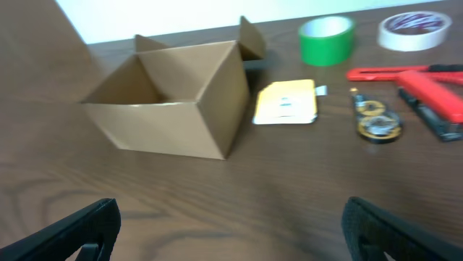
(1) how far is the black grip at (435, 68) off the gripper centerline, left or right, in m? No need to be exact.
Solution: right by 0.27 metres
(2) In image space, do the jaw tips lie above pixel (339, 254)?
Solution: yes
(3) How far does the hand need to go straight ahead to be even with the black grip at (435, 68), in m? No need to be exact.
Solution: 0.24 metres
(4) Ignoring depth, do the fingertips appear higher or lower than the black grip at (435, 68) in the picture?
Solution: lower
